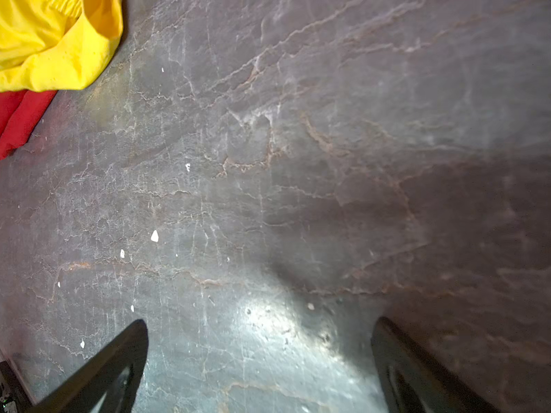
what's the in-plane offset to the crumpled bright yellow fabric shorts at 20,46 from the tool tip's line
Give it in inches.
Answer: 9.9 to the left and 4.5 up
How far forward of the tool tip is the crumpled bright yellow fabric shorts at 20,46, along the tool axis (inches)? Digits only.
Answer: 9.3
